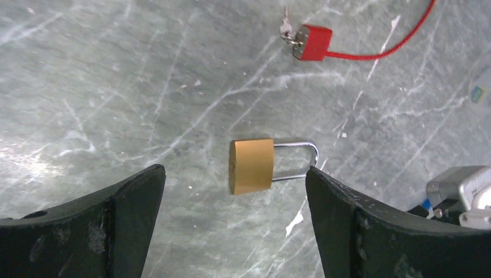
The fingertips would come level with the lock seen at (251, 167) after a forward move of 6.0 cm.
